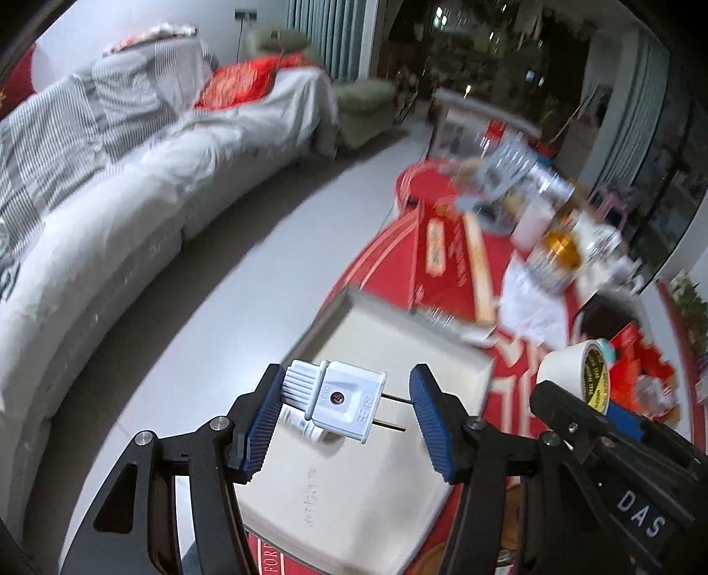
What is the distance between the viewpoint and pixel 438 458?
0.07 meters

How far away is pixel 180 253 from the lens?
0.94m

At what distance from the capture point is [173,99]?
0.80 metres

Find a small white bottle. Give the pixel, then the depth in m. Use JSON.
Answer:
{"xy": [301, 427], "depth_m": 0.217}

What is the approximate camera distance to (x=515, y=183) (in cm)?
41.2

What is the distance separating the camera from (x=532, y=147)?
2.56 meters

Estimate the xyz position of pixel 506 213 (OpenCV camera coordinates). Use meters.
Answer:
(0.379, -0.212, 0.542)

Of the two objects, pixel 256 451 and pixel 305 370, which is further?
pixel 305 370

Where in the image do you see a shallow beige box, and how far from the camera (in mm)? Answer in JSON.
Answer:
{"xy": [354, 509], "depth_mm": 202}

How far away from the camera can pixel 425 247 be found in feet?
1.33

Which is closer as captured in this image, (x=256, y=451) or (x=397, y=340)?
(x=256, y=451)

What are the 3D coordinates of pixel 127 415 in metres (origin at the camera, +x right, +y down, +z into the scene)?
(-0.660, 0.340, 0.563)

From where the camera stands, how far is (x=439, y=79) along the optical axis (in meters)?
2.62

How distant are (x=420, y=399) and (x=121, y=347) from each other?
99.1 centimetres

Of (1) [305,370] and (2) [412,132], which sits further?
(2) [412,132]

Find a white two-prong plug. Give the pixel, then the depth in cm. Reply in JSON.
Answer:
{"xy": [336, 398], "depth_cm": 10.4}

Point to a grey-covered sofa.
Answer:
(111, 212)

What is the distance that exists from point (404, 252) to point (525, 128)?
1642 millimetres

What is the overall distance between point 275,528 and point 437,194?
32.57 inches

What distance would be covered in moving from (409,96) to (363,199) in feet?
8.09

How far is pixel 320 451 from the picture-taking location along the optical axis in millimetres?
237
